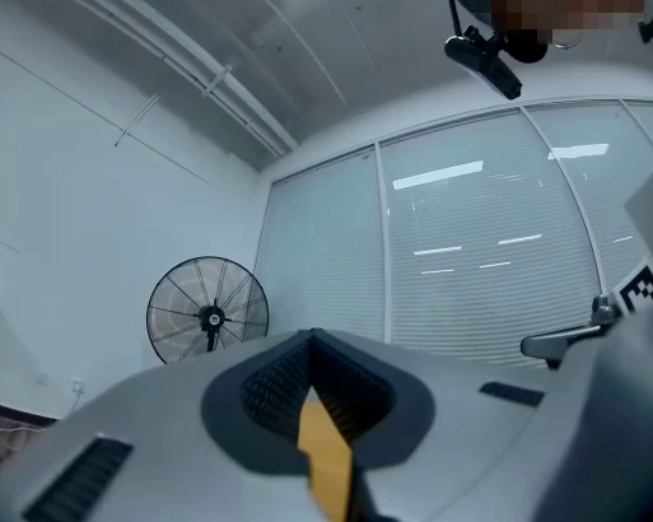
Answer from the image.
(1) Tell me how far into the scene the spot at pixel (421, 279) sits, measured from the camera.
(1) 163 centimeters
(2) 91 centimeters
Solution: 2
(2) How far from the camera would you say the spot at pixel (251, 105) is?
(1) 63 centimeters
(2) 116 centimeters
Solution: 2
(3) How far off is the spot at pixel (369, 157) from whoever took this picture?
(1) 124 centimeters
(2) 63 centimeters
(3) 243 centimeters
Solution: 1
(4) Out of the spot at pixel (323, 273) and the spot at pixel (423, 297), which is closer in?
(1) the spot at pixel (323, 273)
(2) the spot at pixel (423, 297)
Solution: 2
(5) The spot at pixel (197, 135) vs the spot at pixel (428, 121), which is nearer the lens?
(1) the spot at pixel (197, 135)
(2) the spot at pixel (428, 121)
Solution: 2
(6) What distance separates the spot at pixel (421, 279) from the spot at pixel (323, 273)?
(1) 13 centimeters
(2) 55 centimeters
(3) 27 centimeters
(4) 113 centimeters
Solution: 2
